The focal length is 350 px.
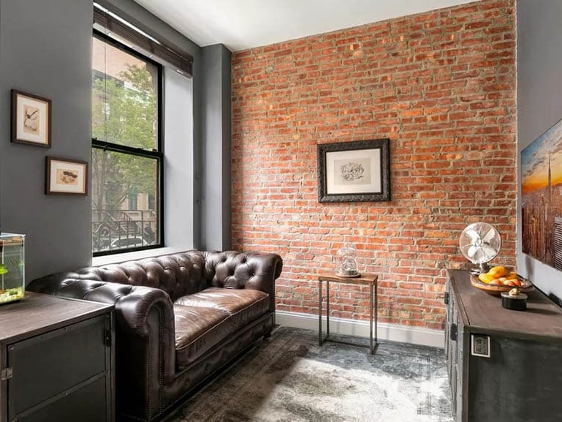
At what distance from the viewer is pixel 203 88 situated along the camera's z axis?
3.94 m

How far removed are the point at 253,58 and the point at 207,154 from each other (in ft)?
3.92

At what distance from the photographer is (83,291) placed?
2.00 m

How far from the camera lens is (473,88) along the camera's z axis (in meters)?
3.04

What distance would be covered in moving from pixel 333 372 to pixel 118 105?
118 inches

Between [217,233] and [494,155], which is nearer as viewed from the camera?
[494,155]

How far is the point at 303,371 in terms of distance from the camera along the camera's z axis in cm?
267

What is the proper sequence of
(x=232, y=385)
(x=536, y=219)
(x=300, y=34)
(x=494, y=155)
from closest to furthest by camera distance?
(x=536, y=219)
(x=232, y=385)
(x=494, y=155)
(x=300, y=34)

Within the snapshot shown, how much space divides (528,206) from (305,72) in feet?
7.93

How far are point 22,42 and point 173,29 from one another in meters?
1.62

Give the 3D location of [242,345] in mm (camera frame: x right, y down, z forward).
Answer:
(-304, 1077, 2796)

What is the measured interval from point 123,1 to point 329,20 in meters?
1.83

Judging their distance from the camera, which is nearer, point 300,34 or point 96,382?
point 96,382

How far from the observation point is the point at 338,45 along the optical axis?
352 centimetres

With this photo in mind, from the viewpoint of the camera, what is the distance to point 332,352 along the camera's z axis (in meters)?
3.03

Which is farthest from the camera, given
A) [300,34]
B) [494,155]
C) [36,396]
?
[300,34]

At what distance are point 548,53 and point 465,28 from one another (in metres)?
1.19

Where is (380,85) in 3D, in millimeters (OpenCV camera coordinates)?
(956, -1208, 3353)

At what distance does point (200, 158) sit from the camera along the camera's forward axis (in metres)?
3.93

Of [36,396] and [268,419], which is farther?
[268,419]

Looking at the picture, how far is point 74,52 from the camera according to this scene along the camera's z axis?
2530 mm

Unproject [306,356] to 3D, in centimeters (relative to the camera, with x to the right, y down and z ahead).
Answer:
(22, 123, 295)

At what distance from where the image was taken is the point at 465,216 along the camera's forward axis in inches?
121
